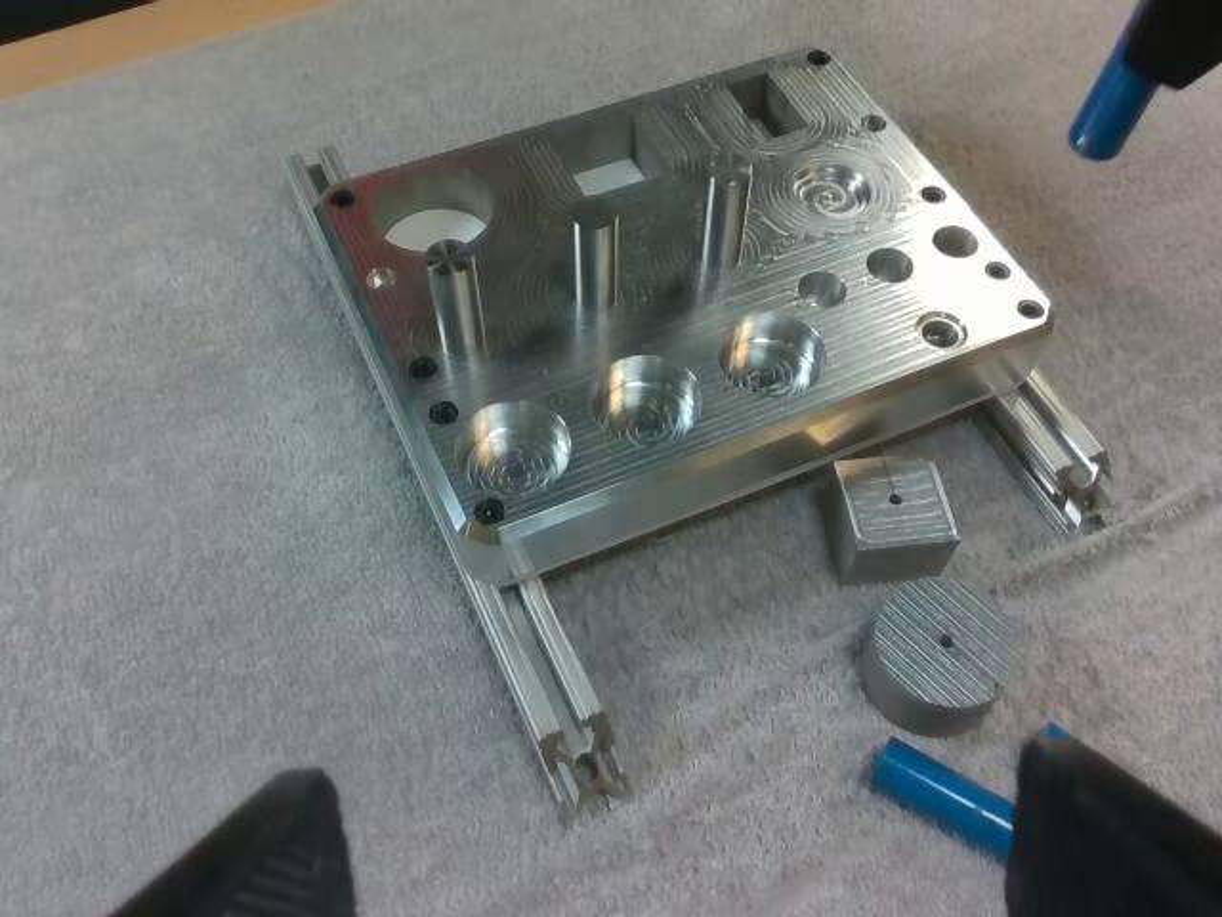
If the image were displayed upside down on a monitor, which of the round ribbed metal disc or the square block at (x=888, y=516) would a viewer see further up the screen?
Answer:
the round ribbed metal disc
After spinning the image a half circle, would the round ribbed metal disc lie left or right of centre?
Answer:
left
If the photo were mistakenly rotated 180 degrees and then flipped left-to-right, which side of centre would the round ribbed metal disc be on, right or left?
Answer:
right
